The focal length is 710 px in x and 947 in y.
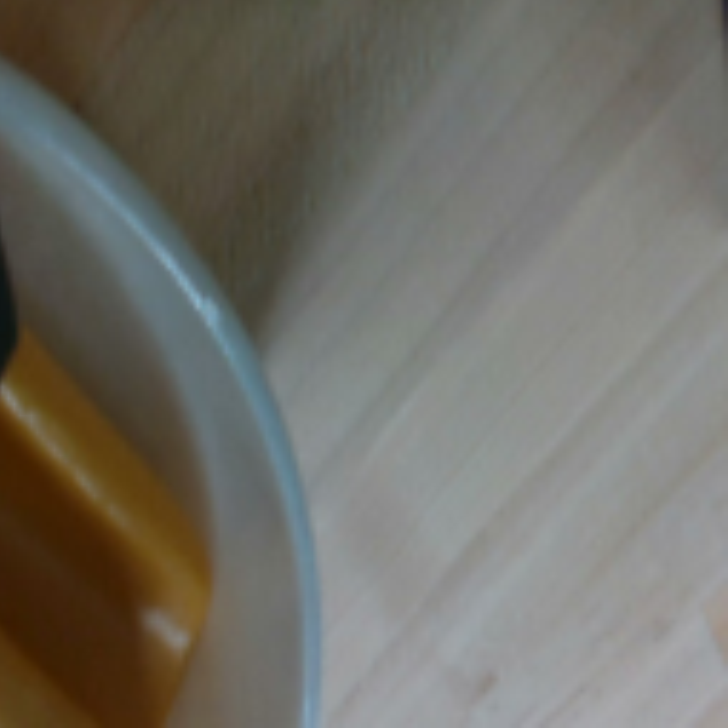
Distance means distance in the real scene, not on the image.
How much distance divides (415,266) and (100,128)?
5.8 centimetres

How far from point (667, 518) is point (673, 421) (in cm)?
2.4

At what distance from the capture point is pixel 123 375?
0.123m

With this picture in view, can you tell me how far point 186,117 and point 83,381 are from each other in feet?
0.127

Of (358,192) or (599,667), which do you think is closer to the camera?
(358,192)

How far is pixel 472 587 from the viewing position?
173 mm

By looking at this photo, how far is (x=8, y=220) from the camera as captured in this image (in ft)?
0.357

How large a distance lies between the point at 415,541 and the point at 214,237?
2.83 inches

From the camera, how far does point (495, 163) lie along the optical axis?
130 mm

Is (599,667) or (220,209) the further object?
(599,667)

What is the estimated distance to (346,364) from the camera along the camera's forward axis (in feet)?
0.456

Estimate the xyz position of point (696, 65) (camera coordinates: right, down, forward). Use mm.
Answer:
(62, -42, 134)

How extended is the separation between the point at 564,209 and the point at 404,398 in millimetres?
42

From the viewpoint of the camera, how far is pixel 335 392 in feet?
0.462

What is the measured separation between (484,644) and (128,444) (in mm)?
101

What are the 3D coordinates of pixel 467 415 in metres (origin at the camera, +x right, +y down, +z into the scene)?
(0.022, 0.008, 0.152)

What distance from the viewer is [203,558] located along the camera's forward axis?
0.134m

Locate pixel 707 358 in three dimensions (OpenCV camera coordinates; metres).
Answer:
(0.078, -0.001, 0.163)

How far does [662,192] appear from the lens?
14.2 centimetres

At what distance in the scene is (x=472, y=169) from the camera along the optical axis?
0.425 feet

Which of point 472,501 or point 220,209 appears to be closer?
point 220,209
